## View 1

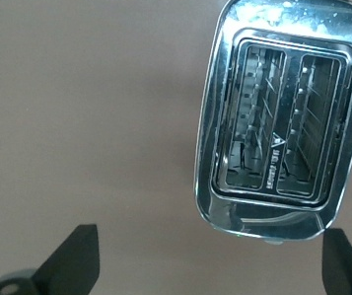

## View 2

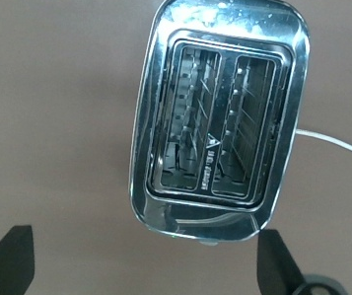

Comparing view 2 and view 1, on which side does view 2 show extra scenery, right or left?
right
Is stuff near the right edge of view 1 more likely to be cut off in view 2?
no
